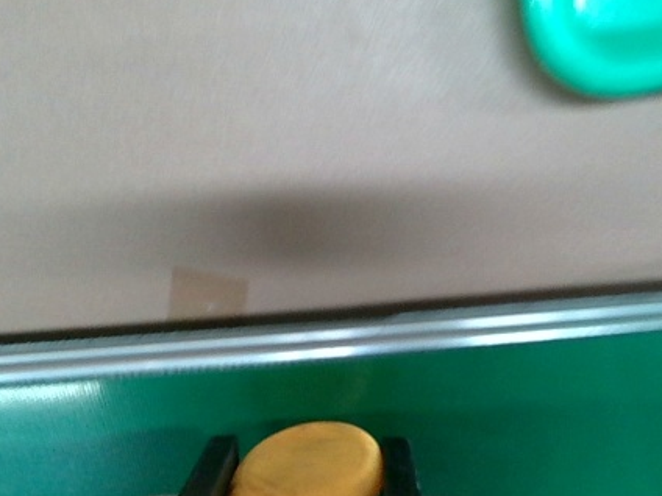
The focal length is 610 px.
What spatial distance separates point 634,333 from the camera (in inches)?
6.15

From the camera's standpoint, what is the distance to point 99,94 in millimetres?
222

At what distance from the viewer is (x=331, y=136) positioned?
0.723ft

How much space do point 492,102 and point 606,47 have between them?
0.041 metres

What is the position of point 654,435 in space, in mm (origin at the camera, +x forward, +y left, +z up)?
(162, -89, -52)

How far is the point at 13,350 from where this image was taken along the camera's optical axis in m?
0.189

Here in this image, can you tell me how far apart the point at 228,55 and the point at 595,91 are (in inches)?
4.93

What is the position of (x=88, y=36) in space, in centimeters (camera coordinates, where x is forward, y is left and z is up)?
(21.8, 8.6, 7.5)

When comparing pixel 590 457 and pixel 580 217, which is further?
pixel 580 217

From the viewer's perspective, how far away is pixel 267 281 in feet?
0.764

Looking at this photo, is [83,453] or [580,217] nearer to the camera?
[83,453]

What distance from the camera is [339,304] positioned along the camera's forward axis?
0.764 feet

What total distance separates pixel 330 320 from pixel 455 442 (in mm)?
82

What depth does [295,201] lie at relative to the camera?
0.226 meters

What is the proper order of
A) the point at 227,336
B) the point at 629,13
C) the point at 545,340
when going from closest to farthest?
1. the point at 545,340
2. the point at 227,336
3. the point at 629,13

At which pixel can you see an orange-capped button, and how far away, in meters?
(308,481), 0.135 meters

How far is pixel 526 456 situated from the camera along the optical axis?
165 millimetres

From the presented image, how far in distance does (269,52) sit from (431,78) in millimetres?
58
